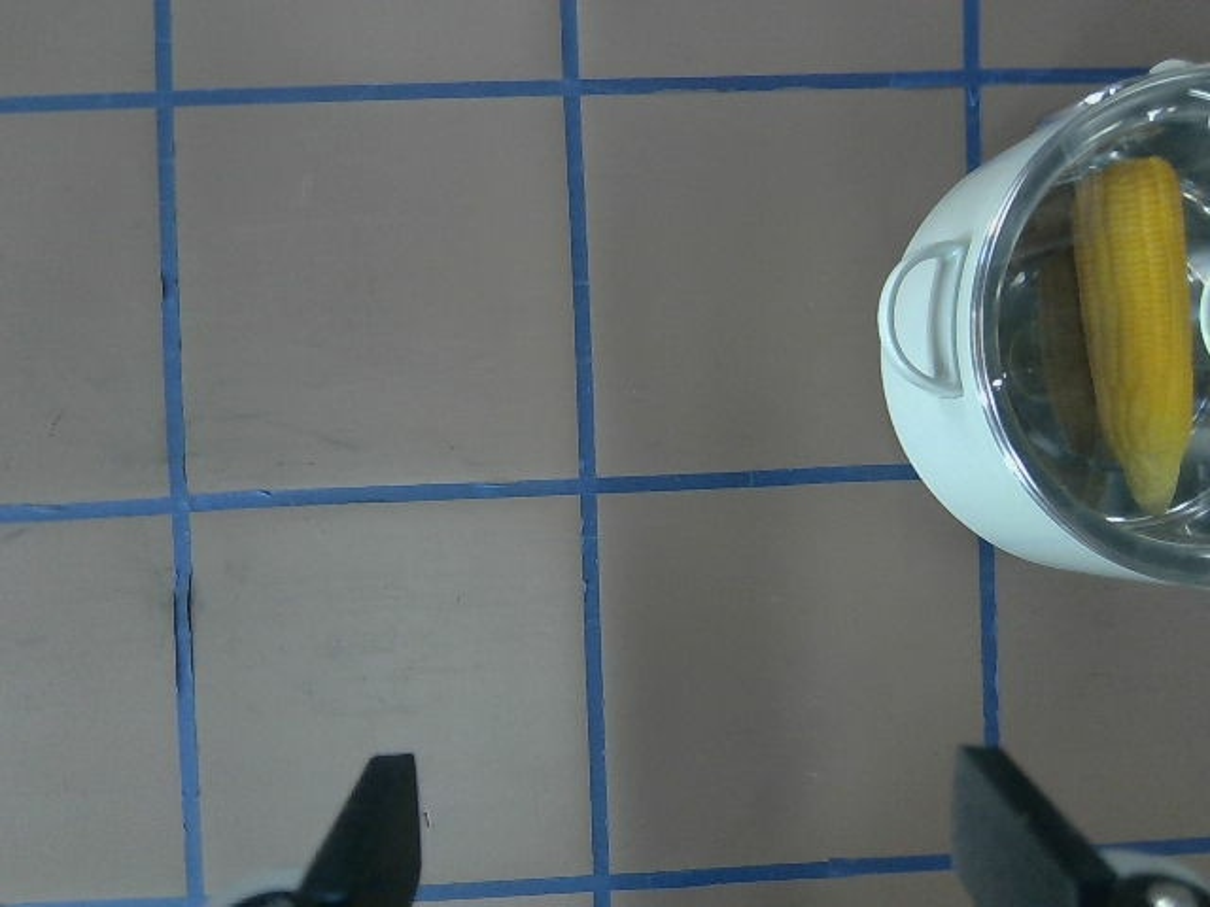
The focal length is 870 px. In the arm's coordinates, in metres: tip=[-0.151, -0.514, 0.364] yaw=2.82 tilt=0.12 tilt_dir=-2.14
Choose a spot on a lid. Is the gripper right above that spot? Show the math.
Lid: pixel (1089, 316)
Going straight down, the gripper lands at: (614, 559)
Error right in the image ≈ 0.248 m
Error up in the image ≈ 0.130 m
Image right, in the arm's axes = (cos(yaw), sin(yaw)) = (cos(2.82), sin(2.82)) = (-0.949, 0.316)
Image up, in the arm's axes = (-sin(yaw), cos(yaw)) = (-0.316, -0.949)
Move = error right * image right + error up * image up = 0.248 * (-0.949, 0.316) + 0.130 * (-0.316, -0.949) = (-0.276, -0.045) m
Goal = tip + move = (-0.151, -0.514) + (-0.276, -0.045) = (-0.427, -0.559) m
Length of the move = sqrt((-0.276)^2 + (-0.045)^2) = 0.280 m
Lined up (within 0.02 m)? 0.280 >= 0.02, so no
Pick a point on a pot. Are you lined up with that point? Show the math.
Pot: pixel (997, 426)
Going straight down, the gripper lands at: (614, 559)
Error right in the image ≈ 0.169 m
Error up in the image ≈ 0.071 m
Image right, in the arm's axes = (cos(yaw), sin(yaw)) = (cos(2.82), sin(2.82)) = (-0.949, 0.316)
Image up, in the arm's axes = (-sin(yaw), cos(yaw)) = (-0.316, -0.949)
Move = error right * image right + error up * image up = 0.169 * (-0.949, 0.316) + 0.071 * (-0.316, -0.949) = (-0.183, -0.014) m
Goal = tip + move = (-0.151, -0.514) + (-0.183, -0.014) = (-0.334, -0.528) m
Length of the move = sqrt((-0.183)^2 + (-0.014)^2) = 0.184 m
Lined up (within 0.02 m)? 0.184 >= 0.02, so no
